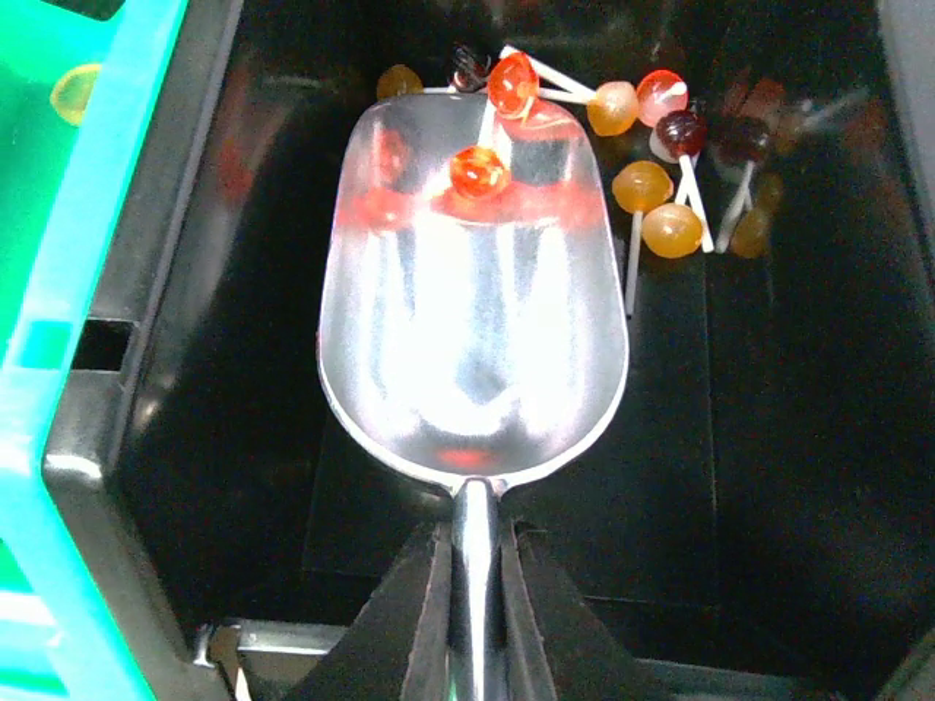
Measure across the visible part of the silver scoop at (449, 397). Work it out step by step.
Actual span ≈ 5.4 cm
Edge pixels: (327, 397), (620, 397)
Apparent span = 620 - 327 = 293 px
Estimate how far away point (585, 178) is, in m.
0.14
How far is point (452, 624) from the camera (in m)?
0.08
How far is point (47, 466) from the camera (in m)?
0.07
